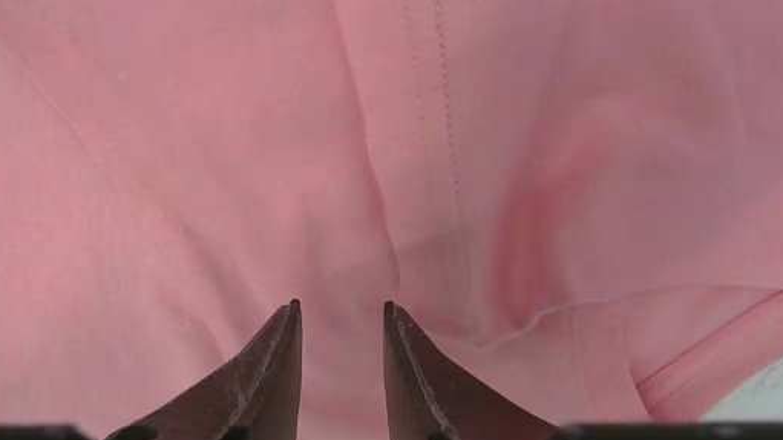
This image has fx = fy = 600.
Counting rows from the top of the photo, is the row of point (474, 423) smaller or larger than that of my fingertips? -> The row number is larger for point (474, 423).
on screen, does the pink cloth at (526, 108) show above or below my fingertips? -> The pink cloth at (526, 108) appears above the fingertips in the frame.
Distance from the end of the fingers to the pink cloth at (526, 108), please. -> Close to 74 mm.
